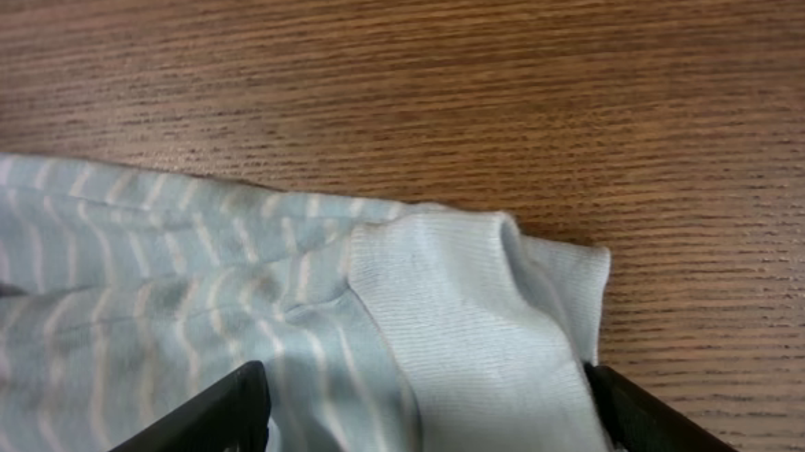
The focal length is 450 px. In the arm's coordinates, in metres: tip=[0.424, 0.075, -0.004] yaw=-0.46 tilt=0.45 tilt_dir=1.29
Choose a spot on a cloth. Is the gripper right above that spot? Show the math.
Cloth: at (413, 314)
Going straight down, the gripper lands at: (434, 382)
Error right in the picture ≈ -0.004 m
Error up in the picture ≈ 0.015 m
Picture right, in the arm's axes = (cos(yaw), sin(yaw)) = (cos(-0.46), sin(-0.46)) = (0.896, -0.444)
Picture up, in the arm's axes = (-sin(yaw), cos(yaw)) = (0.444, 0.896)
Move = error right · picture right + error up · picture up = -0.004 · (0.896, -0.444) + 0.015 · (0.444, 0.896) = (0.003, 0.015) m
Target = tip + move = (0.424, 0.075) + (0.003, 0.015) = (0.427, 0.090) m
Distance to move = √(0.003² + 0.015²) = 0.015 m
Lined up (within 0.02 m)? 0.015 < 0.02, so yes
